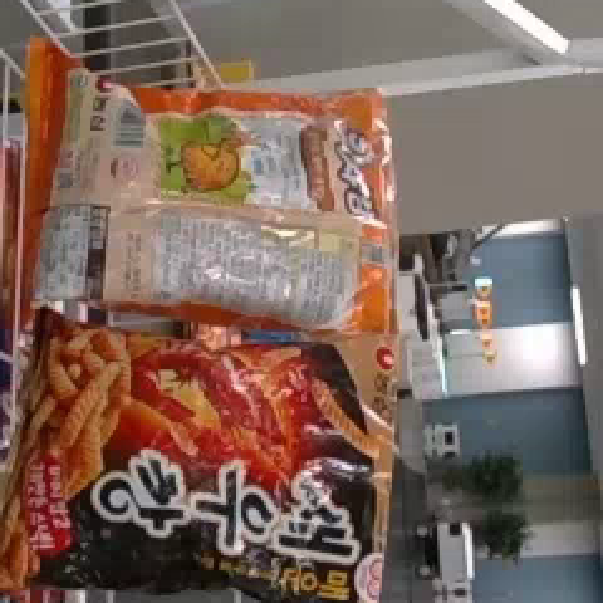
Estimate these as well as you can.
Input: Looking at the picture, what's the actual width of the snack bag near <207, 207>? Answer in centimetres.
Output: 13
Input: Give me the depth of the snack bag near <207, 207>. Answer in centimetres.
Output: 54
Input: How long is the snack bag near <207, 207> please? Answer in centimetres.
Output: 20
